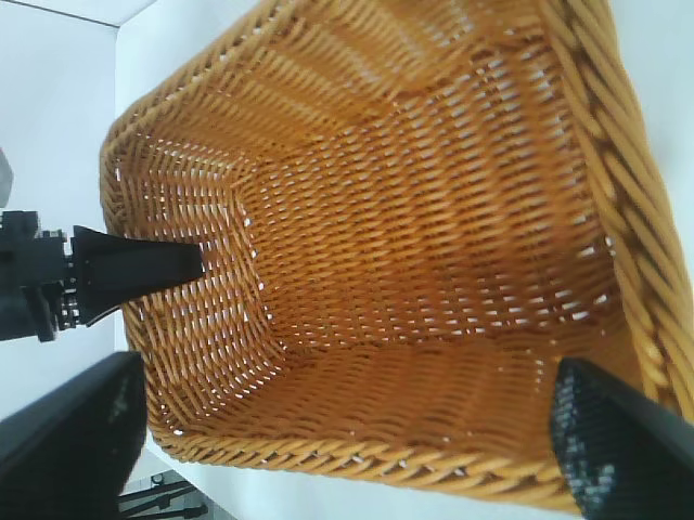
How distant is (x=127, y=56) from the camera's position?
73.2 centimetres

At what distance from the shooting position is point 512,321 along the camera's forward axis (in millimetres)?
279

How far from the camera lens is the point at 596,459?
3.99 inches

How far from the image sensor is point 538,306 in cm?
27.1

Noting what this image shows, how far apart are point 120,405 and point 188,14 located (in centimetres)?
60.4

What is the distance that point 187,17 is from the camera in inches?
23.92

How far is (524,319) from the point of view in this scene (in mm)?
276

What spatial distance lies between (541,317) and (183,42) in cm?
52.7

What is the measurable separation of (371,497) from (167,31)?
0.56 meters

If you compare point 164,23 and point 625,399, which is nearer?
point 625,399

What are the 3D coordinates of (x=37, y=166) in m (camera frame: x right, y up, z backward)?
(-0.442, 0.130, -0.747)

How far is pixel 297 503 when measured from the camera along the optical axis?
0.46 m

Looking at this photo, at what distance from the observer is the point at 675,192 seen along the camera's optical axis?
243 millimetres

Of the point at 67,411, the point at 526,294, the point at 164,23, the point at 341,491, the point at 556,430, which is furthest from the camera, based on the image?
the point at 164,23

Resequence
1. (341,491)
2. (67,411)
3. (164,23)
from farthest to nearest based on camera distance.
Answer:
1. (164,23)
2. (341,491)
3. (67,411)

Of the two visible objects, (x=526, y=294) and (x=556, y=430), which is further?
(x=526, y=294)

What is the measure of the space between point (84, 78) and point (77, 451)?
2.684ft

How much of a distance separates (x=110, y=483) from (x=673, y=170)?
24.9 cm

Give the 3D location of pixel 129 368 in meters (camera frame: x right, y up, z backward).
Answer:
(-0.045, -0.022, -0.108)

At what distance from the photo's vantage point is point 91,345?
0.82m

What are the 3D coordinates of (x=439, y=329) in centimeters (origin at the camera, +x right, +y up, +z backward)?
(4.7, -4.0, -30.7)

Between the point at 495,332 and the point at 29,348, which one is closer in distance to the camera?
the point at 495,332

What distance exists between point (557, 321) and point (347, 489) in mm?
229
